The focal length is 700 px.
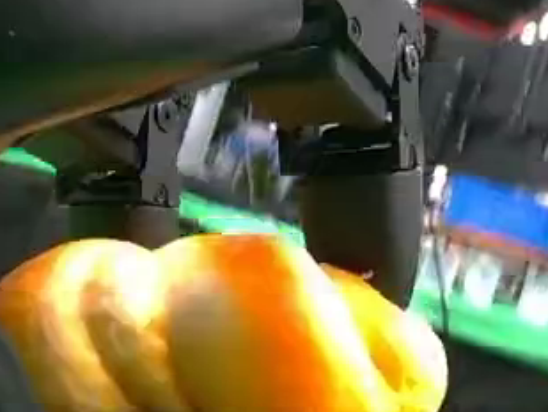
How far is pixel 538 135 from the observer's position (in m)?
2.424

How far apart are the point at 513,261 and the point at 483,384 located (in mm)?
206

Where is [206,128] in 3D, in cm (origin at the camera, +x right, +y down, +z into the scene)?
(-18.0, -20.8, 192.1)

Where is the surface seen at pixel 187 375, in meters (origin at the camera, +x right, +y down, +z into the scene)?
(-0.013, 0.027, 0.109)

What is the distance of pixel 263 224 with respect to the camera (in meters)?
1.081

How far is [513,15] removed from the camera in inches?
230.78

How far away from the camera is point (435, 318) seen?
944mm

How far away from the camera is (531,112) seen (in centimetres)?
245.0

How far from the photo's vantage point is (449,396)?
94.6cm

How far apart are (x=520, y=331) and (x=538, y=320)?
62mm

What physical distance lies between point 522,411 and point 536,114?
1.701m

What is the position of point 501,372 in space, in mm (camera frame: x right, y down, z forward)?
(319, 234, 957)

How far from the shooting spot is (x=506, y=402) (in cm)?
95.8

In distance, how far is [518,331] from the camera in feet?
3.112

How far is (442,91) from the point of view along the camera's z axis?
2.685 m
